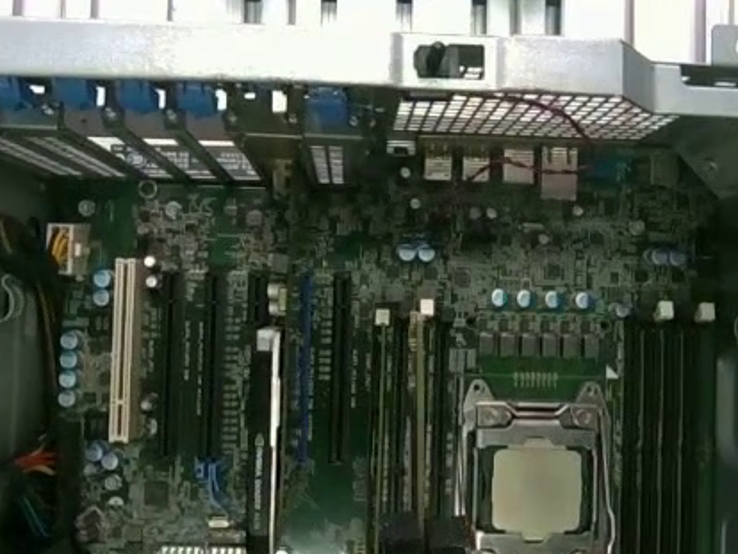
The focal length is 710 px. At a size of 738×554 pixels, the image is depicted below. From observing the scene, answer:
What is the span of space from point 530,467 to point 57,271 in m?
0.23

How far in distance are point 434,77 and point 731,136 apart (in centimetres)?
13.2

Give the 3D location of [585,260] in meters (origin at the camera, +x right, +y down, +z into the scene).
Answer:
(0.108, -0.008, 0.350)

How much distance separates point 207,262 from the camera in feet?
1.13

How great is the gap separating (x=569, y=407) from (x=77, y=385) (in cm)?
23.7

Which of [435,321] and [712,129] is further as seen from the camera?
[435,321]

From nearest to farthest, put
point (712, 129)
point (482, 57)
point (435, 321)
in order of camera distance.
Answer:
point (482, 57) → point (712, 129) → point (435, 321)

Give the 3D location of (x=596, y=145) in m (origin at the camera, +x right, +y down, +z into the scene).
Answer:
(0.104, -0.060, 0.321)

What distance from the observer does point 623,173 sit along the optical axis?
34.9 centimetres

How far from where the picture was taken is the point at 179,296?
33.8cm

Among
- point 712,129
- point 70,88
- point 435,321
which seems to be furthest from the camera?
point 435,321

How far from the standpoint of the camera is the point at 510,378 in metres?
0.35

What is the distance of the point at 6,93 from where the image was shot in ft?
0.73

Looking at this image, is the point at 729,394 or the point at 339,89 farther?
the point at 729,394

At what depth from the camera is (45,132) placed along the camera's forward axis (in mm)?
243

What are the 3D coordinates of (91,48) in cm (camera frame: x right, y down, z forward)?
(-7.6, -6.3, 19.4)

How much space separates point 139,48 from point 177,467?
215 mm

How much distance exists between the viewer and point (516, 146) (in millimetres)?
323

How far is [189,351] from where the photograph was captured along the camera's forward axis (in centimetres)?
34.3

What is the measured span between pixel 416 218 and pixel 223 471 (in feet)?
0.50

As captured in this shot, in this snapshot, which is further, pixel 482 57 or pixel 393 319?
pixel 393 319

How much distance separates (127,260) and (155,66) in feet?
0.50

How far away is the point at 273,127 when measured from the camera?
23.8 centimetres
